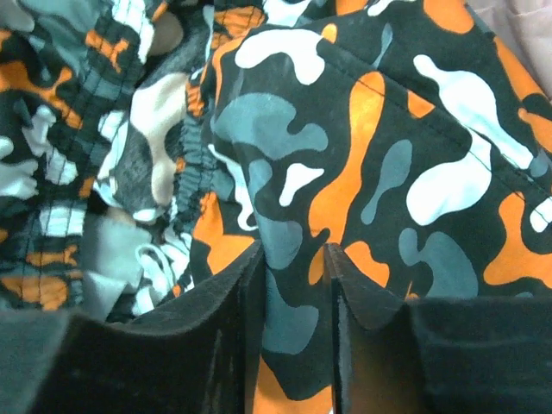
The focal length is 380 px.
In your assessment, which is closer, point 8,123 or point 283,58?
point 283,58

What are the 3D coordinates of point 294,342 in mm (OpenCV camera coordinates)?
(7, 51, 140)

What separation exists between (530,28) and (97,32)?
210 millimetres

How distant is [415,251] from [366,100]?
2.62 inches

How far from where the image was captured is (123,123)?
200 millimetres

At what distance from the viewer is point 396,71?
0.138 m

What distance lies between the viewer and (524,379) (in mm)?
28

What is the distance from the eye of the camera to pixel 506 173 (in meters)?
0.143

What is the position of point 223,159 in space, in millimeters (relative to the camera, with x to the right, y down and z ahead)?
(-22, -20, 161)

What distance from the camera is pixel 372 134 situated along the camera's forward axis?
14.0cm

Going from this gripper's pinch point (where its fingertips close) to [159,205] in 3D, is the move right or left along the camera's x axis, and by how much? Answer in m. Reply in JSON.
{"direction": "left", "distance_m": 0.068}

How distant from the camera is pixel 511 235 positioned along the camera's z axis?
5.84 inches

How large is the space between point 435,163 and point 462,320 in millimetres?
125

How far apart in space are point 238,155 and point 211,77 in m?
0.045

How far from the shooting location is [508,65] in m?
0.143

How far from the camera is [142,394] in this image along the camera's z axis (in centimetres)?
4.8

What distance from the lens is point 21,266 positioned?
0.655ft

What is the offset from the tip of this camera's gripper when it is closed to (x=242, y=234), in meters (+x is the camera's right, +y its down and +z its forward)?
(-0.023, -0.006, 0.022)

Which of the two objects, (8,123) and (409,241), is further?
(8,123)

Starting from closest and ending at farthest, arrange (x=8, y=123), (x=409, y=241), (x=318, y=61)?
(x=318, y=61) < (x=409, y=241) < (x=8, y=123)

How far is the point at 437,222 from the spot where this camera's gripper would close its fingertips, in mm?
62

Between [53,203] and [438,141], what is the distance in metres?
0.192

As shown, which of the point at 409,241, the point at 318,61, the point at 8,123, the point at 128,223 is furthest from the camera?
the point at 128,223

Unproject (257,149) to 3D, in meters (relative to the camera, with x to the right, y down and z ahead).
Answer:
(-0.006, -0.020, 0.134)

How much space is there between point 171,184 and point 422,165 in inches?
5.10

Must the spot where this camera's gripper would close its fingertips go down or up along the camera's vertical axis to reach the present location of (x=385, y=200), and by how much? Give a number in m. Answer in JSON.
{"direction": "up", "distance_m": 0.021}

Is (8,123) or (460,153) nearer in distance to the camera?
(460,153)
